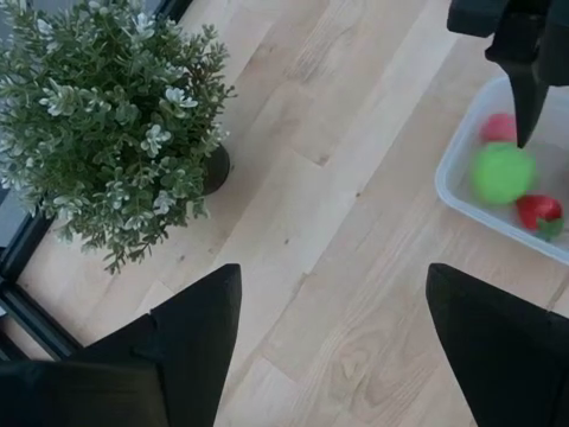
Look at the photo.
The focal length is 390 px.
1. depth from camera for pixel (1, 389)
0.036 m
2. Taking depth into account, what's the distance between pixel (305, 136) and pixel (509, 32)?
0.217 m
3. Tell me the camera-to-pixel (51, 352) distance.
0.427 m
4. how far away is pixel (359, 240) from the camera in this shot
0.367 m
